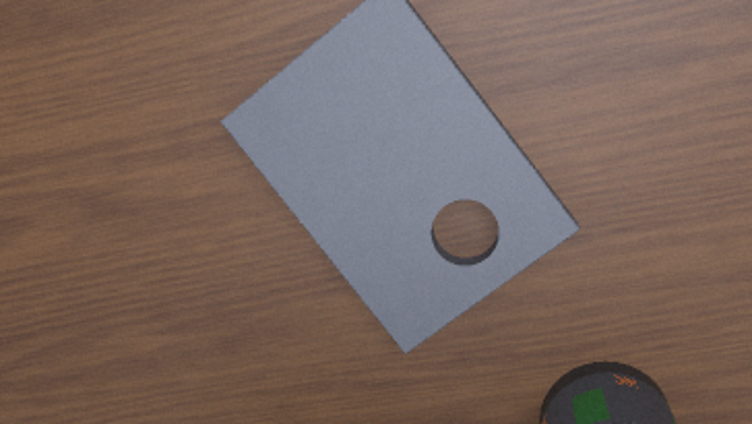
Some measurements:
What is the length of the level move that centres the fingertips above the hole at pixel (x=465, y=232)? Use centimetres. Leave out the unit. 2.1
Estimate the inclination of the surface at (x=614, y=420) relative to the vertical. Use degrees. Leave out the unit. 0
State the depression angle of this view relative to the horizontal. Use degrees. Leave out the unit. 78
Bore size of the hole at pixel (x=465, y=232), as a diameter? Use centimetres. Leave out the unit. 2.6
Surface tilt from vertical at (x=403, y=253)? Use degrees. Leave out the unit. 90
